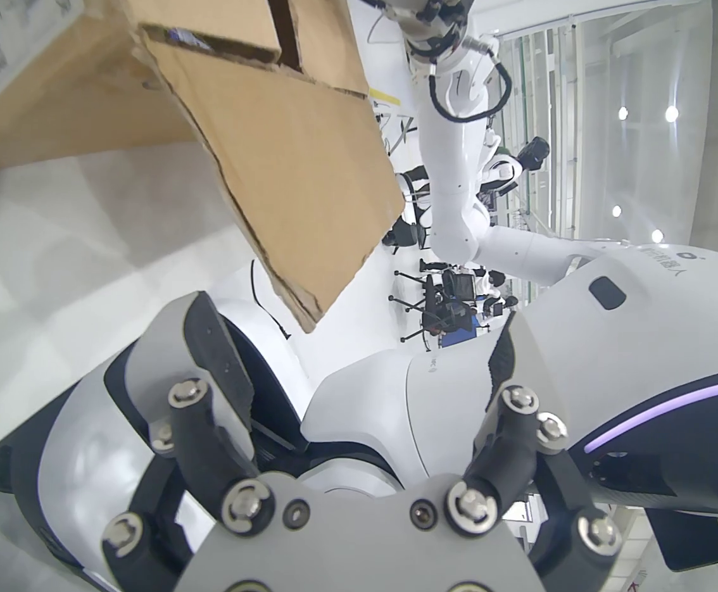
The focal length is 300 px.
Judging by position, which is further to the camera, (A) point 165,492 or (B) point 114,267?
(B) point 114,267

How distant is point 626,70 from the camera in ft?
15.145

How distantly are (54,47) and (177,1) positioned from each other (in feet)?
0.153

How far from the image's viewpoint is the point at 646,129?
465.1cm

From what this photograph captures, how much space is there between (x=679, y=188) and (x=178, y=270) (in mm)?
6899

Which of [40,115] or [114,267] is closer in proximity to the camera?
[40,115]

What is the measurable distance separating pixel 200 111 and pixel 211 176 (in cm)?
24.4

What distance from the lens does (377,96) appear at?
3236 mm

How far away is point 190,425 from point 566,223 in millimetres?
7379

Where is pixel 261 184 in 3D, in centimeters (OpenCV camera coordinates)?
(-4.0, -4.6, 12.5)

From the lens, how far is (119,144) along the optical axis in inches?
8.59

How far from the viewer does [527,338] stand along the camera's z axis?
0.105m

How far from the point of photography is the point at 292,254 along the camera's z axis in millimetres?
134

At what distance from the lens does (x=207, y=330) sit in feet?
0.330

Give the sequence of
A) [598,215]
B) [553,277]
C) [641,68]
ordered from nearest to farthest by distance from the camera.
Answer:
1. [553,277]
2. [641,68]
3. [598,215]

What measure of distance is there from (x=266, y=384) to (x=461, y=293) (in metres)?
2.844

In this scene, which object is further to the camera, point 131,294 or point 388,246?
point 388,246

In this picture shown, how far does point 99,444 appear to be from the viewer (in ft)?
1.496

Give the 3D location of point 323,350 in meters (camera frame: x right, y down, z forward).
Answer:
(-0.217, 0.336, 1.866)

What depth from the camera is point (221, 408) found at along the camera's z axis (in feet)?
0.277

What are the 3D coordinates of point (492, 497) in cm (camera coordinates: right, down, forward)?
(2.7, 4.1, 5.9)

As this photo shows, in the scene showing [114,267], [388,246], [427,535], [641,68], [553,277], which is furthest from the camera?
[641,68]

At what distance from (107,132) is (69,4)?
111 millimetres
